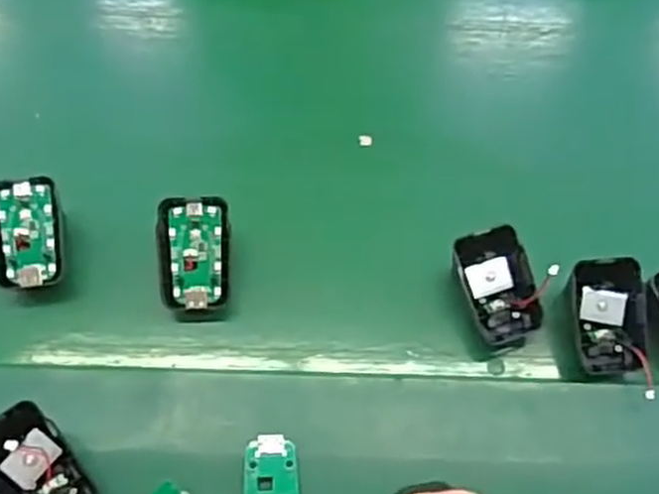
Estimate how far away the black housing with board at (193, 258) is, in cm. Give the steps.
Opposite edges: (193, 198), (193, 320)
Physical size ≈ 7.6 cm
Size in pixels = 320 - 198 = 122 px
Focal length ≈ 770 px
Depth = focal length · physical size / size in pixels = 770 · 7.6 / 122 = 48.0 cm
